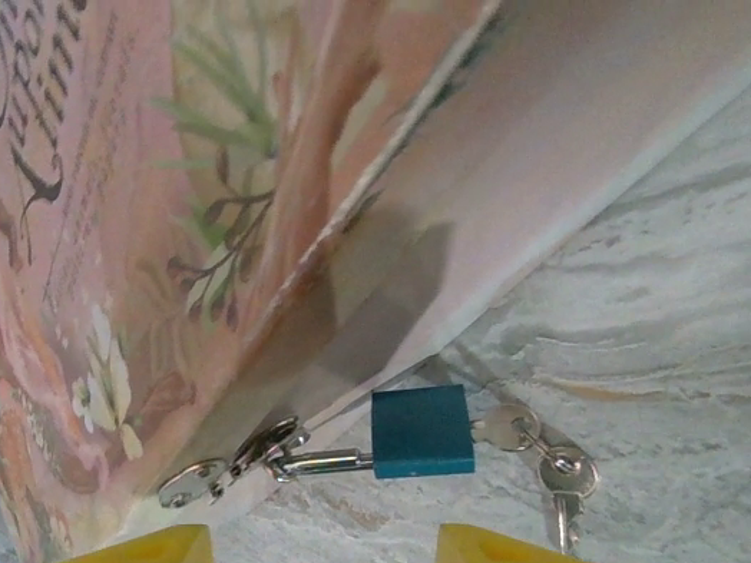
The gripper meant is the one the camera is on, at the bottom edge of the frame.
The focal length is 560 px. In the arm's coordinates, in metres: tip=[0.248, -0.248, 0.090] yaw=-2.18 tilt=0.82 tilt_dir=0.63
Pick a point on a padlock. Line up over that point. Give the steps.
Padlock: pixel (423, 430)
Going straight down, the gripper lands at: (530, 440)
Offset right in the picture ≈ -0.018 m
Offset up in the picture ≈ 0.003 m
Picture right, in the arm's axes = (cos(yaw), sin(yaw)) = (cos(-2.18), sin(-2.18)) = (-0.572, -0.820)
Picture up, in the arm's axes = (-sin(yaw), cos(yaw)) = (0.820, -0.572)
Move = offset right · picture right + offset up · picture up = -0.018 · (-0.572, -0.820) + 0.003 · (0.820, -0.572) = (0.013, 0.013) m
Goal = tip + move = (0.248, -0.248) + (0.013, 0.013) = (0.261, -0.235) m
Length of the move = √(0.013² + 0.013²) = 0.018 m
Lined up already (within 0.02 m)? 0.018 < 0.02, so yes
